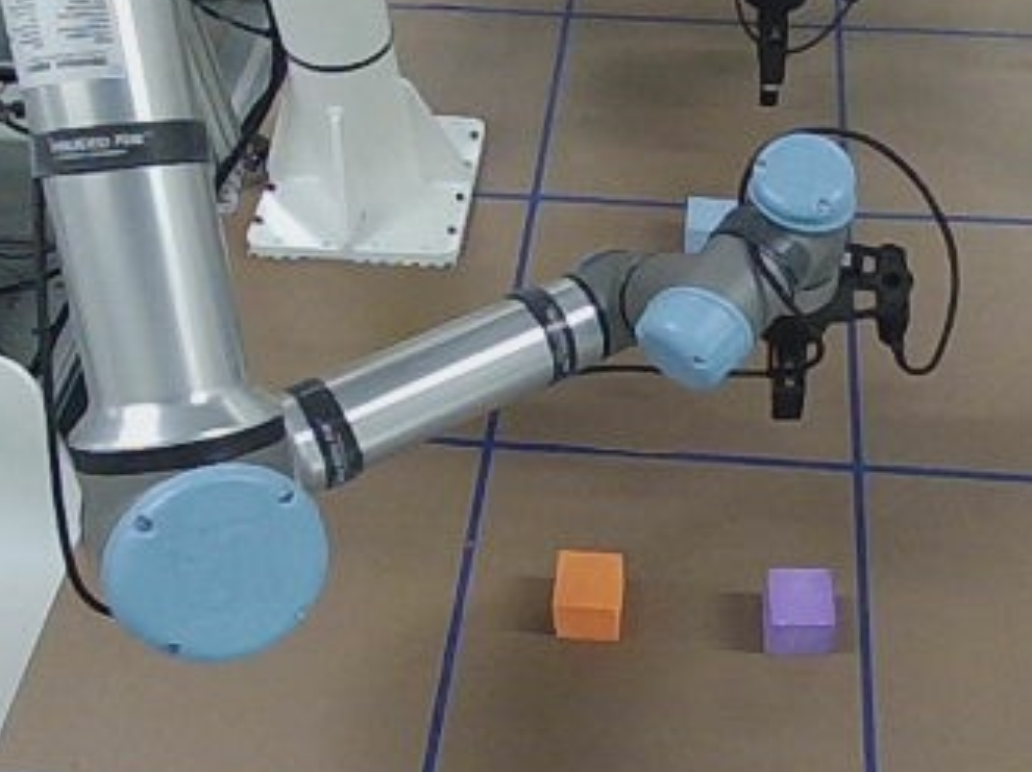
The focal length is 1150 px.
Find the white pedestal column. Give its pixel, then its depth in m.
(358, 160), 1.364 m
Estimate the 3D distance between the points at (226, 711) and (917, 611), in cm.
66.4
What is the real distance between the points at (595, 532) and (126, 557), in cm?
62.6
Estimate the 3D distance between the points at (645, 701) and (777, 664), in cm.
13.0
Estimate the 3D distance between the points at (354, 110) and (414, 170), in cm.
13.3
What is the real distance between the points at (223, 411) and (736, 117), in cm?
110.9
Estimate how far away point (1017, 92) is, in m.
1.606
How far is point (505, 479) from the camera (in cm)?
122.5
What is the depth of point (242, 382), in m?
0.646
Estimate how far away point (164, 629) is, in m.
0.618
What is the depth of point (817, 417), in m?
1.271
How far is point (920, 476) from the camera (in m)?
1.231
